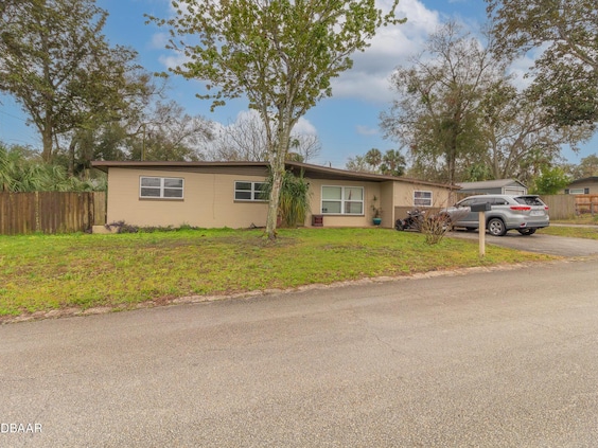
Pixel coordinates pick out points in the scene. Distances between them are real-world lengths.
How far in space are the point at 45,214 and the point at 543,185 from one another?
32.9 meters

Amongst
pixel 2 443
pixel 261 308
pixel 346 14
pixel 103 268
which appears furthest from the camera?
pixel 346 14

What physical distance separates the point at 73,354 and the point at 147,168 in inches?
464

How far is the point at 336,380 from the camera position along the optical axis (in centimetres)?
259

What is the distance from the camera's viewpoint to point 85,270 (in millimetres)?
6207

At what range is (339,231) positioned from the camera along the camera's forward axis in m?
13.6

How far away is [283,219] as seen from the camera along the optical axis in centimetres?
1433

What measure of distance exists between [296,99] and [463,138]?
80.2 feet

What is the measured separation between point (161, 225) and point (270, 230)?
6107 mm

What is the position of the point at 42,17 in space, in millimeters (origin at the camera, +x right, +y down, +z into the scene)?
(-12319, -9948, 16010)

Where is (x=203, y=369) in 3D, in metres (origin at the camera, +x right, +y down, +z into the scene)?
(-0.80, 1.21, 2.78)

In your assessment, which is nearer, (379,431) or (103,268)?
(379,431)

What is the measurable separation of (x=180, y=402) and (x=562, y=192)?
145ft

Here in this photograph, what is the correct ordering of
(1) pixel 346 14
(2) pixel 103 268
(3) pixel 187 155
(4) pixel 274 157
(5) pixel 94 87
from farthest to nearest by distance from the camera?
(3) pixel 187 155 → (5) pixel 94 87 → (4) pixel 274 157 → (1) pixel 346 14 → (2) pixel 103 268

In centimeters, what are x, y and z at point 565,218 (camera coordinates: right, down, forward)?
(1841, -36, 2307)

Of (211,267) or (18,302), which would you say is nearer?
(18,302)

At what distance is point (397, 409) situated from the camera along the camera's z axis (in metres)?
2.21

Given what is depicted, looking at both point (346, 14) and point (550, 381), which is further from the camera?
point (346, 14)

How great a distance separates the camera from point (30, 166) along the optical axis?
42.4 ft

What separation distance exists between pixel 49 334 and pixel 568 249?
40.3ft

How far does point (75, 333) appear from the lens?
360 cm

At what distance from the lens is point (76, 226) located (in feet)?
41.9

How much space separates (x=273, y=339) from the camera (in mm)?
3421
